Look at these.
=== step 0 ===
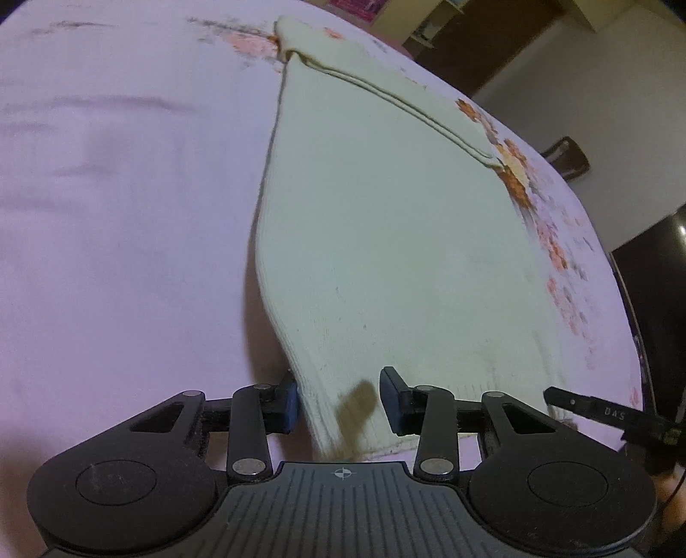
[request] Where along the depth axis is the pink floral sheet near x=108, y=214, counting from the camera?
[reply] approximately 13.2 cm
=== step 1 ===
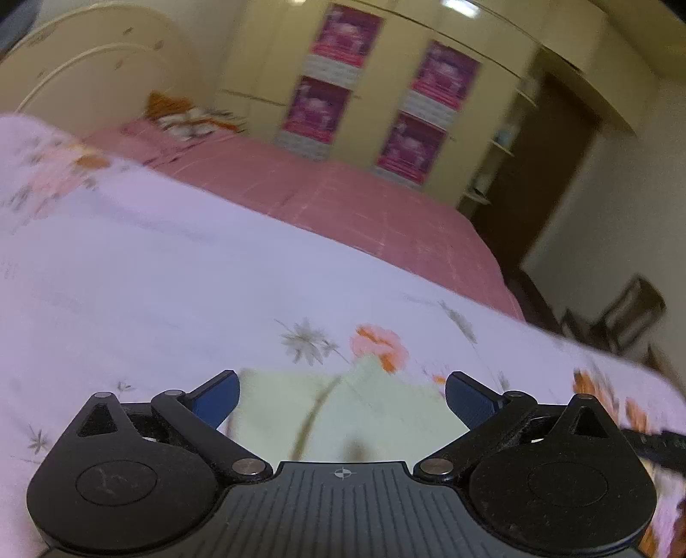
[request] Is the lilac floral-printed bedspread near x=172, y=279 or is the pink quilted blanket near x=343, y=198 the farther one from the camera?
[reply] the pink quilted blanket
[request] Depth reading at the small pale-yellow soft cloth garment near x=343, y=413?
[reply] approximately 20.1 cm
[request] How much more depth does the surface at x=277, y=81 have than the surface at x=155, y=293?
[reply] approximately 168.6 cm
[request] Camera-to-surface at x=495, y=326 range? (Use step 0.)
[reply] approximately 26.1 cm
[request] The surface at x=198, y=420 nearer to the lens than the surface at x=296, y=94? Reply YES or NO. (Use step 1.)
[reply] YES
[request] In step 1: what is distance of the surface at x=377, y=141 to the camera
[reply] approximately 213.0 cm
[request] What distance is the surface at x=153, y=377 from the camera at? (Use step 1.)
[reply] approximately 16.4 cm
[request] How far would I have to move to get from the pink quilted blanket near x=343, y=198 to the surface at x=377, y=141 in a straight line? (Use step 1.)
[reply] approximately 115.5 cm
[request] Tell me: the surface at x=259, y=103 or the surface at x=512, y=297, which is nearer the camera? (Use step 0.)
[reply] the surface at x=259, y=103
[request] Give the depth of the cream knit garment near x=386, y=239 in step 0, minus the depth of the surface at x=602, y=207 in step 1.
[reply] -193.2 cm
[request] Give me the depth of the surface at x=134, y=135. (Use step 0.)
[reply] approximately 15.8 cm
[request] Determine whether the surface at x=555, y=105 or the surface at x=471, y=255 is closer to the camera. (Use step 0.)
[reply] the surface at x=471, y=255
